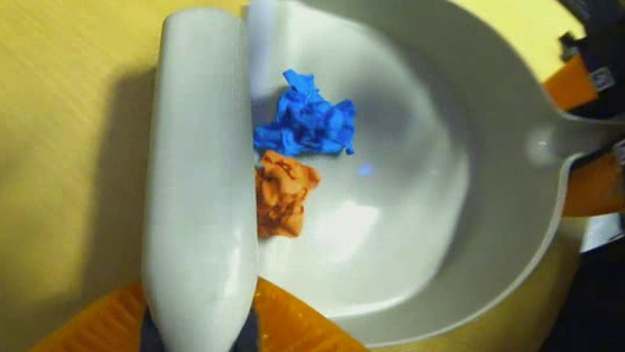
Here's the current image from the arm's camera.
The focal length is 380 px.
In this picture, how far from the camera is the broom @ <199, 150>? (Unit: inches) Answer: 4.7 inches
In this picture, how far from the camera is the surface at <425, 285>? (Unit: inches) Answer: 7.7 inches
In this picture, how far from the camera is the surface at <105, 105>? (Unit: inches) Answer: 6.8 inches
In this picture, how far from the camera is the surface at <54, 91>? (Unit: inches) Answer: 6.5 inches
